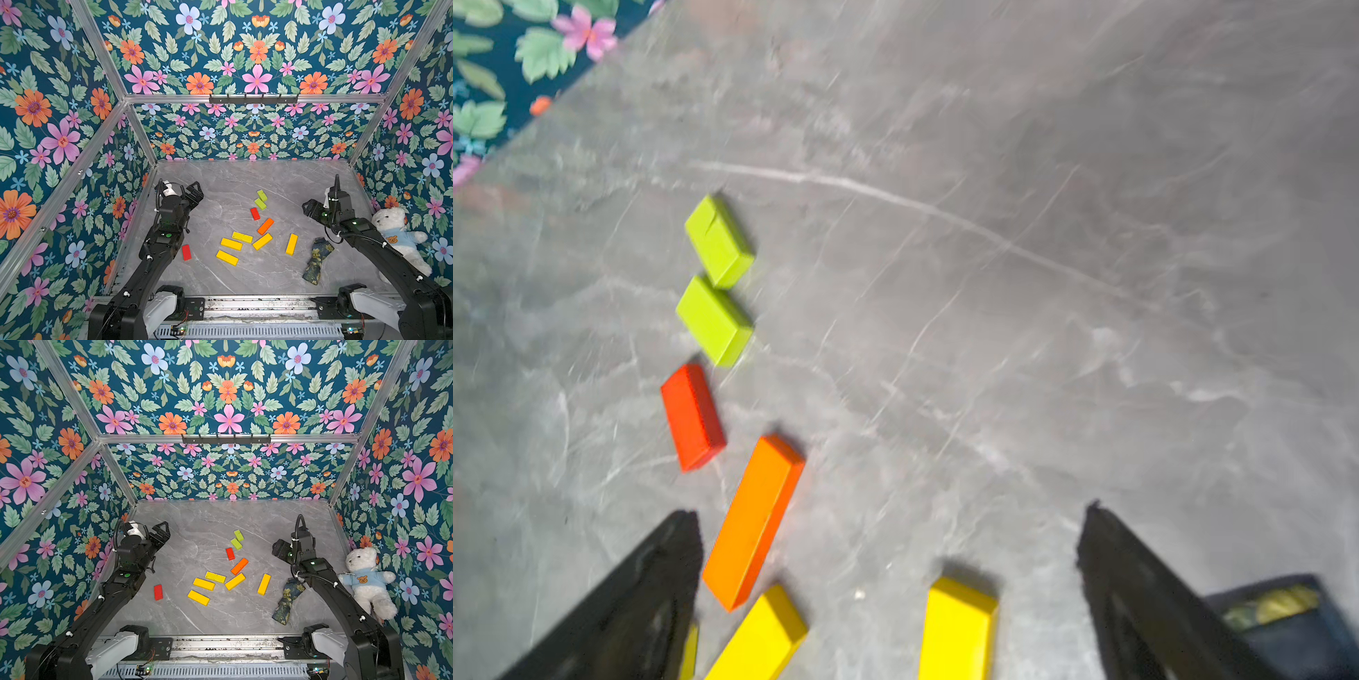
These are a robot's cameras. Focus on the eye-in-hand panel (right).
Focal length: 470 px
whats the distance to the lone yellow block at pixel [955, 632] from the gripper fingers 15.6 cm
